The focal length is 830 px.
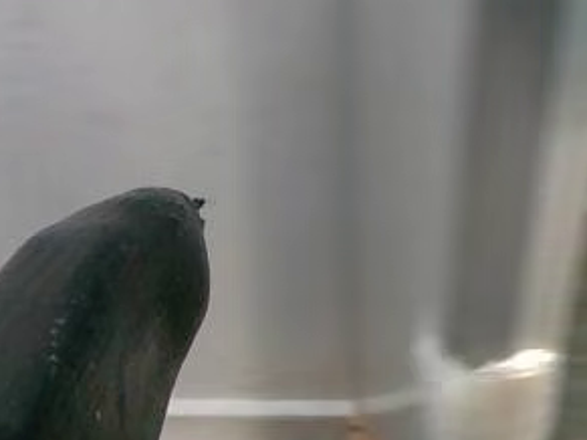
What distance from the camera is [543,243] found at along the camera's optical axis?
166 millimetres

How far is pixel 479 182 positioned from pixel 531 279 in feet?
0.102

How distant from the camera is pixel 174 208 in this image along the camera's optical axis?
9.7cm

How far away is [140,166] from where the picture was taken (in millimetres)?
709

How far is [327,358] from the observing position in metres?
0.841

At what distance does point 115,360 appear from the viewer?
3.02 inches

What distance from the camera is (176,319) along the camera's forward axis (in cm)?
9.4

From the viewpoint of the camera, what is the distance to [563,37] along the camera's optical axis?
0.442 feet

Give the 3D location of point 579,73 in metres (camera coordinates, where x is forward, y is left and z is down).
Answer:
(0.140, -0.051, -0.026)

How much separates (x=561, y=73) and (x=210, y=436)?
0.829 m

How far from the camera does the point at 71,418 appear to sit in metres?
0.069

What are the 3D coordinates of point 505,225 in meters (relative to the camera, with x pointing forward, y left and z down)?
(0.161, -0.042, 0.001)

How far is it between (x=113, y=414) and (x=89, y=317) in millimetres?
10

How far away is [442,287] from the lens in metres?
0.177

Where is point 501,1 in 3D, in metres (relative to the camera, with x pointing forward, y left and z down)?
(0.131, -0.034, -0.036)
